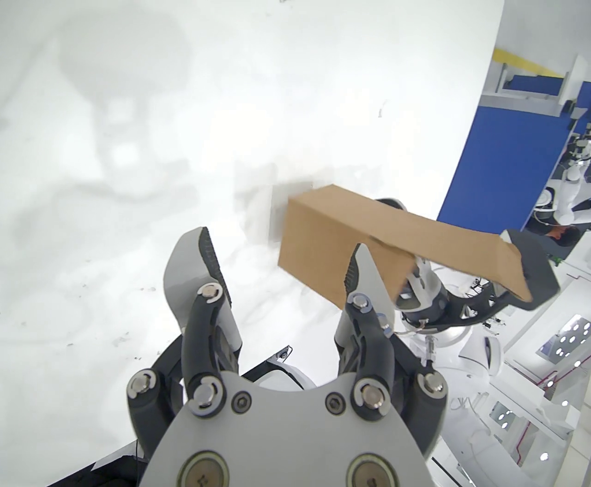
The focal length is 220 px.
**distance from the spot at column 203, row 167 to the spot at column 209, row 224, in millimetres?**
52 millimetres

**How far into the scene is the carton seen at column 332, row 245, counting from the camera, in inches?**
8.1 inches

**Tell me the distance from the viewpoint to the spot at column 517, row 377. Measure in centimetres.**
522.8 centimetres

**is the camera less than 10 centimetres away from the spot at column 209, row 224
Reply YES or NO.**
NO

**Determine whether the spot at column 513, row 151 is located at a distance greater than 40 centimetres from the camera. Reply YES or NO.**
YES

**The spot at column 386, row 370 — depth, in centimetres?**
6.4 centimetres

